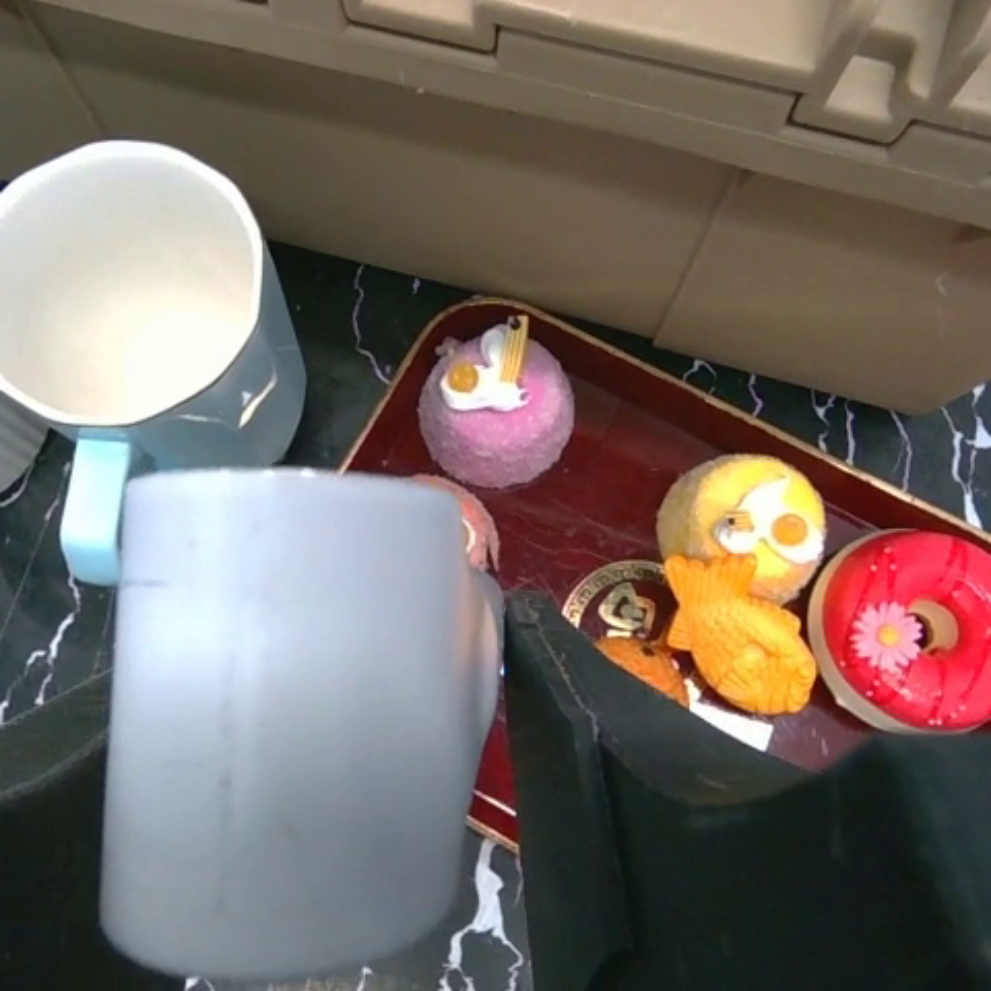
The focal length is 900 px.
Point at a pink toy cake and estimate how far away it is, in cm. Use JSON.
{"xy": [496, 393], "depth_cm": 30.3}
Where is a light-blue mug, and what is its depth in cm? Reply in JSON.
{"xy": [126, 325], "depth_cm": 23.4}
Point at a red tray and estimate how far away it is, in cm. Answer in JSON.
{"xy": [649, 424], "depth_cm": 33.1}
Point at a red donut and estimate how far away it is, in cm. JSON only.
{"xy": [921, 620], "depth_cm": 28.8}
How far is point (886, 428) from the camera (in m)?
0.332
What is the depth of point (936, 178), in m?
0.172
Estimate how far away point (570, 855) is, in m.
0.080
